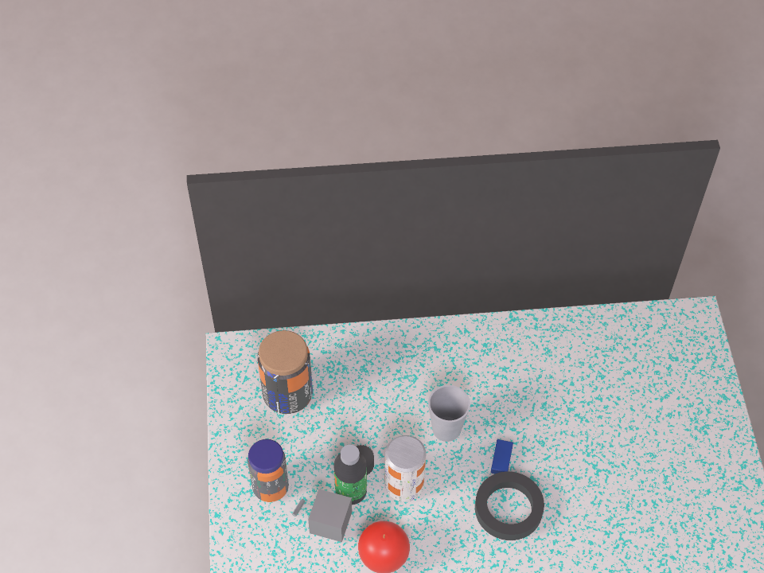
pixel x=703, y=100–the bottle at x=351, y=473 distance	1.86 meters
the jar at x=268, y=470 depth	2.09 meters
closest to lens, pixel x=289, y=406 or pixel x=172, y=314	pixel x=289, y=406
range to pixel x=214, y=270	2.54 meters
the bottle at x=351, y=473 distance to camera	2.10 meters
depth reading for the block at x=501, y=456	2.22 meters
estimated depth of pixel x=415, y=484	2.14 meters
depth reading for pixel x=497, y=487	2.19 meters
